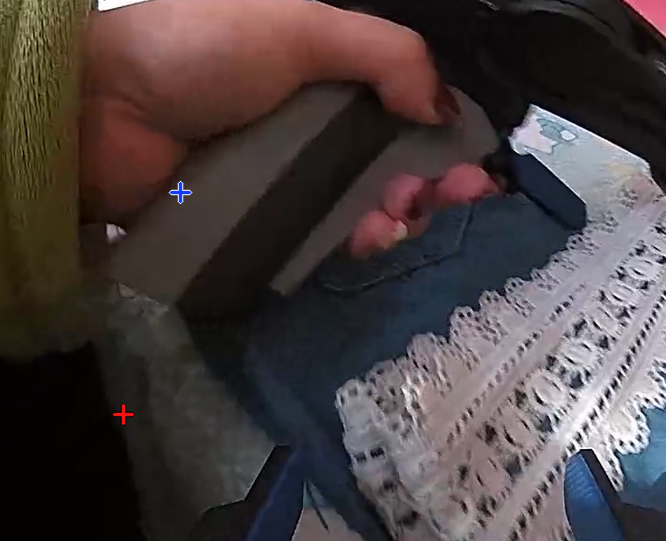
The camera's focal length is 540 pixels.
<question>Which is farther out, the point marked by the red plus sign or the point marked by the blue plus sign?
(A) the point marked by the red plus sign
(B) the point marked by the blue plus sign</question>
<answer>A</answer>
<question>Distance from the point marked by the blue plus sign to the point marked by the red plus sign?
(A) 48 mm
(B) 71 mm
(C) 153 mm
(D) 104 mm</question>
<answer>D</answer>
